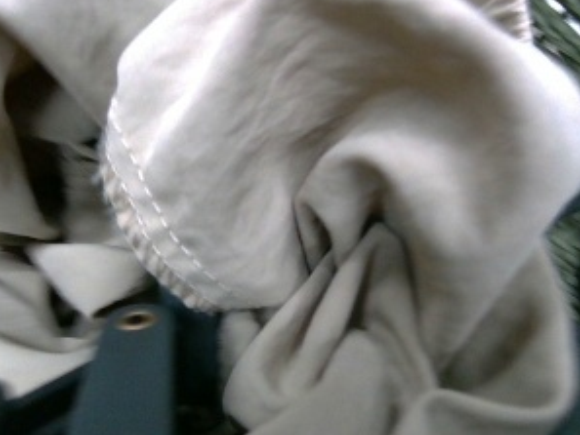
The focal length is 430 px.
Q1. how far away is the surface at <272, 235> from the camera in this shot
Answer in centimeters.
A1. It's about 8.3 cm away.

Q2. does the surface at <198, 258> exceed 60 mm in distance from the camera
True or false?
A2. true

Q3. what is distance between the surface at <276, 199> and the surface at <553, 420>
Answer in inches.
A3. The distance is about 2.1 in.

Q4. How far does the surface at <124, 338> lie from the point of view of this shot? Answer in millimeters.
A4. Somewhere near 67 mm.

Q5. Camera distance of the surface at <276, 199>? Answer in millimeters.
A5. I'd estimate 82 mm.

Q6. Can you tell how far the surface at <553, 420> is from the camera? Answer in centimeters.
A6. I'd estimate 5.7 cm.

